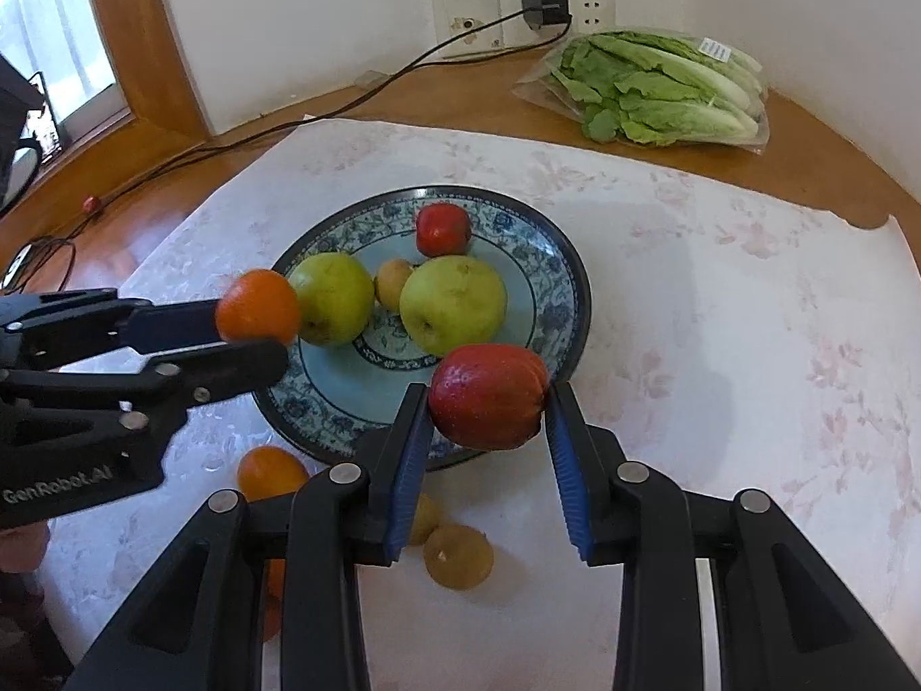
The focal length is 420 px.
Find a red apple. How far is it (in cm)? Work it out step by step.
Position in the image: (444, 229)
Edges: (416, 229), (471, 229)
Apparent span = 471 − 416 = 55 px
Real span ≈ 2.9 cm
Depth = focal length × real span ÷ apparent span = 420 × 2.9 ÷ 55 = 22.1 cm
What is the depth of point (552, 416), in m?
0.105
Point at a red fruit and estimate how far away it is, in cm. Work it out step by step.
Position in the image: (485, 399)
Edges: (430, 384), (542, 407)
Apparent span = √((542 − 430)² + (407 − 384)²) = 114 px
Real span ≈ 3.1 cm
Depth = focal length × real span ÷ apparent span = 420 × 3.1 ÷ 114 = 11.4 cm
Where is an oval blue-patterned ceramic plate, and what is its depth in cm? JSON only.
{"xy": [336, 393], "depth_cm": 17.8}
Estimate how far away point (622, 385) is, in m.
0.178
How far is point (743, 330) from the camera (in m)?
0.188
